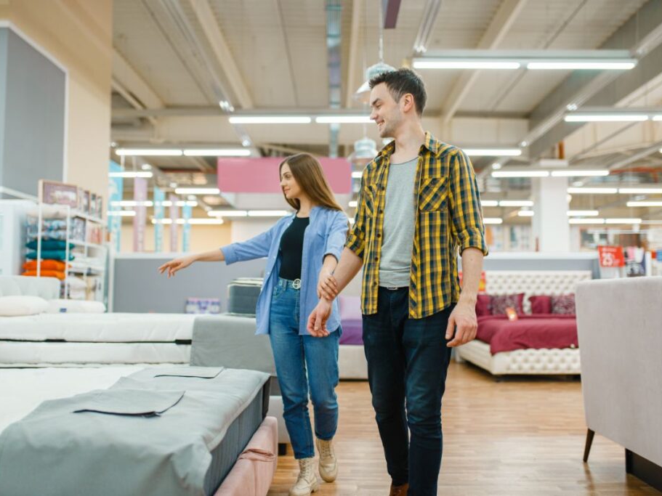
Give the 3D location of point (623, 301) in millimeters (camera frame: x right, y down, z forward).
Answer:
(1203, 218, 2484)

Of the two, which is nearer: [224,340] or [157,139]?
[224,340]

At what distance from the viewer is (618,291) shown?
8.30 ft

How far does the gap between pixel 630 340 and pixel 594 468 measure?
772 mm

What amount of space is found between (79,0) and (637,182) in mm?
14693

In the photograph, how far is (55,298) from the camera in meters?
4.16

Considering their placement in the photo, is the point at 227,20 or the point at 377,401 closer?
the point at 377,401

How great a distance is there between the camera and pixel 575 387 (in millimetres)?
5490

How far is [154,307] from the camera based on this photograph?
8329 mm

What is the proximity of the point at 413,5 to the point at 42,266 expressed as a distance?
19.5 feet

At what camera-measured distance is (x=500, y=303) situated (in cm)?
727

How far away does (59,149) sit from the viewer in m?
7.22

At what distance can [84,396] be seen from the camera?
164 centimetres

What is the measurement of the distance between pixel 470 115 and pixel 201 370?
12186 millimetres

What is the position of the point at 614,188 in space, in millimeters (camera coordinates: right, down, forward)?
(7083, -1489, 15115)

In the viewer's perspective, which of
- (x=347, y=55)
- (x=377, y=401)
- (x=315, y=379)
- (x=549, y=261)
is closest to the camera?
(x=377, y=401)

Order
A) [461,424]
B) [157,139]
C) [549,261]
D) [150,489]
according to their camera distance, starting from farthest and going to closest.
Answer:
[157,139]
[549,261]
[461,424]
[150,489]

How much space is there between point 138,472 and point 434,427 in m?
0.81

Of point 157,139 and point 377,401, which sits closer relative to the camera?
point 377,401

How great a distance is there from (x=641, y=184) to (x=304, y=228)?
16175mm

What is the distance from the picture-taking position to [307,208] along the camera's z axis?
2.46m

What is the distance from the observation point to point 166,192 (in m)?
19.8

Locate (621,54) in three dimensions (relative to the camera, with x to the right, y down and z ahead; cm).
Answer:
(329, -220, 685)
